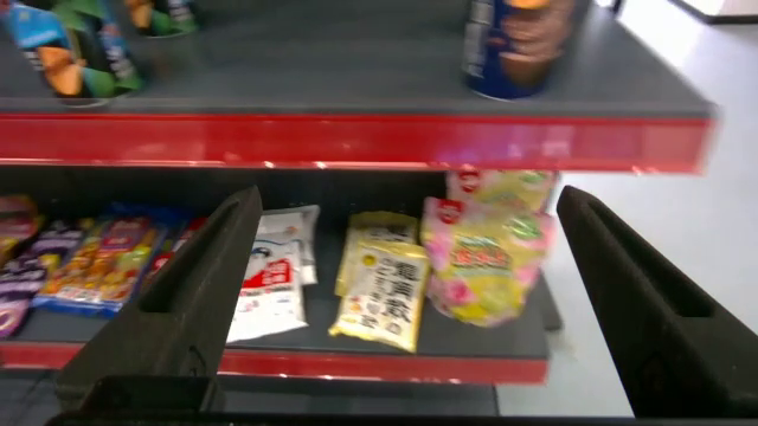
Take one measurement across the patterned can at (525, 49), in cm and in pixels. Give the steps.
True size: about 6.6 cm
Edges: (464, 49), (560, 49)
Size in the image = 560 - 464 = 96 px
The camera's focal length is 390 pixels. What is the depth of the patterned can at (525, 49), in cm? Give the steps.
Distance = focal length * true size / size in the image = 390 * 6.6 / 96 = 26.8 cm
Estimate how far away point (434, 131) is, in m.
0.287
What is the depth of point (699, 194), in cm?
154.1
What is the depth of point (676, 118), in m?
0.280
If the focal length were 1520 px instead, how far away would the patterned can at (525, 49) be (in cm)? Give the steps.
Distance = focal length * true size / size in the image = 1520 * 6.6 / 96 = 104.5 cm
